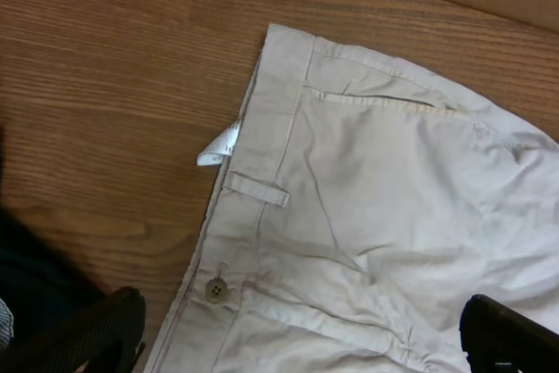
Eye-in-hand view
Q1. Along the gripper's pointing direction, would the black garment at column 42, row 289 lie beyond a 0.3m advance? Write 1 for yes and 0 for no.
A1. 0

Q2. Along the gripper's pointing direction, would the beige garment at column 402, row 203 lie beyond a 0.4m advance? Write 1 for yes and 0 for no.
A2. 0

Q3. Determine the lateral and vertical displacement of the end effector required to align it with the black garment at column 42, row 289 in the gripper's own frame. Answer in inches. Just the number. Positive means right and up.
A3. [-7.6, -4.1]

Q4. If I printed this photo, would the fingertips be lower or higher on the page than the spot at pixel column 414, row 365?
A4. higher

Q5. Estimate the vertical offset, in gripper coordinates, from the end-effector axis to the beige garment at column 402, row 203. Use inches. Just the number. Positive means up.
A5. -3.0

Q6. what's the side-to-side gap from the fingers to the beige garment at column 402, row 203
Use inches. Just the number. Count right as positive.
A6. 3.4

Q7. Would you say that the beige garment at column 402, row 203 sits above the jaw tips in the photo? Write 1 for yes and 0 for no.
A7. 1

